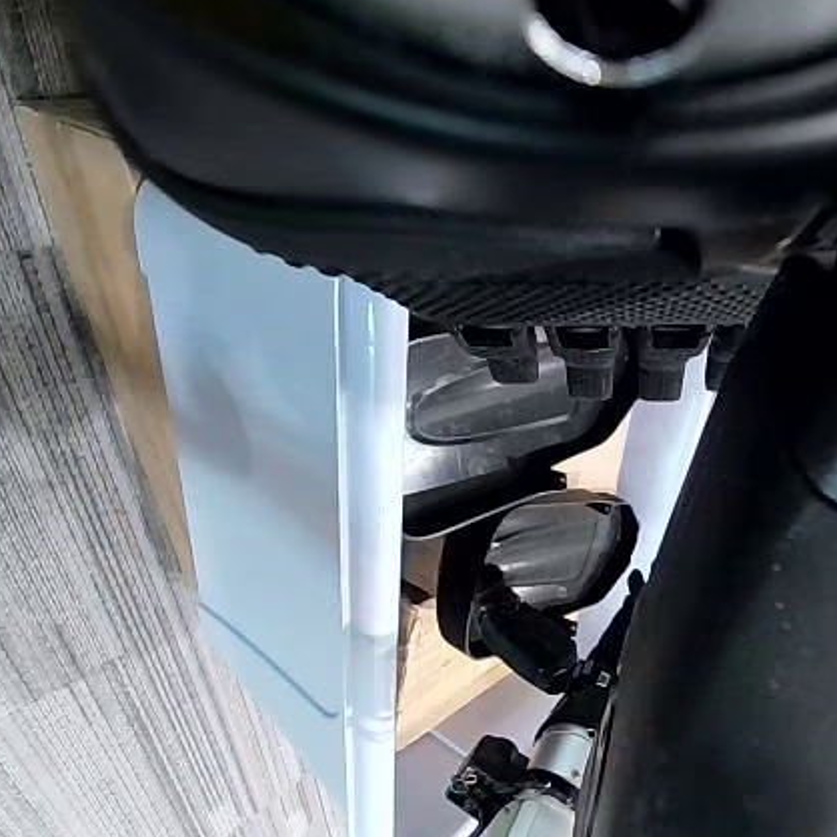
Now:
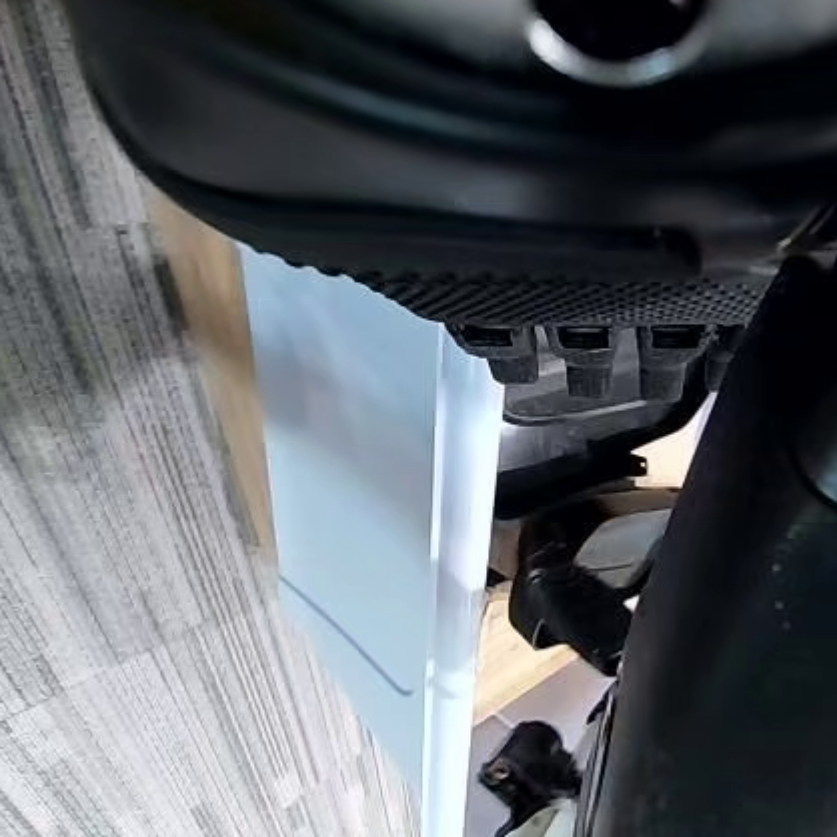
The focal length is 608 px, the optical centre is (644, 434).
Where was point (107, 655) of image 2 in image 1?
[21, 693]
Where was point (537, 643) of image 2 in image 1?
[473, 655]
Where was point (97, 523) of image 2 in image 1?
[5, 556]
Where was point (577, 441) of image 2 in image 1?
[497, 458]
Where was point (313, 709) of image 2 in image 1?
[246, 738]
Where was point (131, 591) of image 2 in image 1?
[45, 625]
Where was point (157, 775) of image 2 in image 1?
[81, 814]
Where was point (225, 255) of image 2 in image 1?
[133, 280]
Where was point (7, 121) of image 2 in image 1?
out of view
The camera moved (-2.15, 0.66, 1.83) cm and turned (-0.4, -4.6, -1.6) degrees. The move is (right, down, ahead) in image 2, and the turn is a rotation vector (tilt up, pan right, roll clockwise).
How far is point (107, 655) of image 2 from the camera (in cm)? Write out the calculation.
Match in image 1: (21, 693)
Lens distortion: too large to triangulate
Estimated depth ≈ 63.9 cm
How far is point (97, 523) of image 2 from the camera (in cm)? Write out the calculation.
Match in image 1: (5, 556)
Lens distortion: small
Corrected for the turn = (5, 556) rotated by (0.4, 4.6, 1.6) degrees = (98, 527)
Shift in y = 527 - 523 = 4 px, too small to triangulate
Estimated depth ≈ 58.1 cm
